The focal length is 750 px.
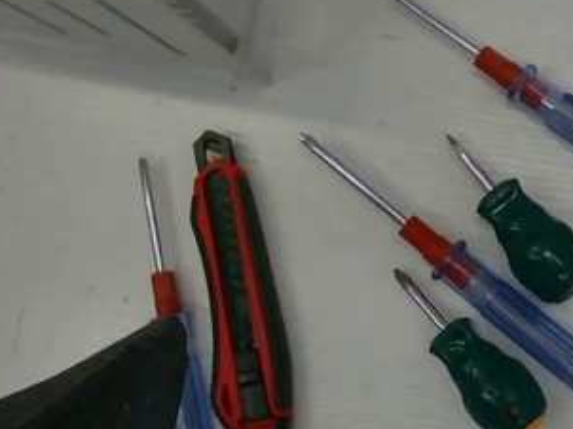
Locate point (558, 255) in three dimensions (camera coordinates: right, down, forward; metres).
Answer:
(0.118, 0.018, 0.310)

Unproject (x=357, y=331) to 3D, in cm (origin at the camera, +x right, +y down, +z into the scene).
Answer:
(3.6, 5.8, 36.8)

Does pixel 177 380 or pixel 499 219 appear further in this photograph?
pixel 499 219

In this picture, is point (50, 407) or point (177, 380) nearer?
point (50, 407)

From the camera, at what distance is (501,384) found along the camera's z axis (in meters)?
0.317

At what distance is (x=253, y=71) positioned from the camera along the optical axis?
1.292ft

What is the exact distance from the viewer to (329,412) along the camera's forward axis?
370 mm

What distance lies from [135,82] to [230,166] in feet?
0.254

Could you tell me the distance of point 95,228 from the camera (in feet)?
1.356

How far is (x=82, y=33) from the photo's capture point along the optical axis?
0.357 meters

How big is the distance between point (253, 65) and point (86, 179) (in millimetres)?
108

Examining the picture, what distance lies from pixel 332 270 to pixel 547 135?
124 mm

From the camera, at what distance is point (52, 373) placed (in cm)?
41.5

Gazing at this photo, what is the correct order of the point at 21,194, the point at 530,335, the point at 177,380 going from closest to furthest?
the point at 177,380 < the point at 530,335 < the point at 21,194

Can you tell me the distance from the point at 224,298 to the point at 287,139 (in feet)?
0.281

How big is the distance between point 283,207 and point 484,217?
10.4cm

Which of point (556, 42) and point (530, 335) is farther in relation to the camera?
point (556, 42)

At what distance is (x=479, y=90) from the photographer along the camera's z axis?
0.358 m

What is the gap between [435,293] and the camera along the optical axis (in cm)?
35.8

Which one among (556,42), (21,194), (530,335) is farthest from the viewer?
(21,194)

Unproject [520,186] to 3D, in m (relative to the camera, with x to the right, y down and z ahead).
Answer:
(0.113, -0.013, 0.348)

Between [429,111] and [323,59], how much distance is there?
0.061 metres

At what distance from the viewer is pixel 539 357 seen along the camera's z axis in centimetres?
32.5
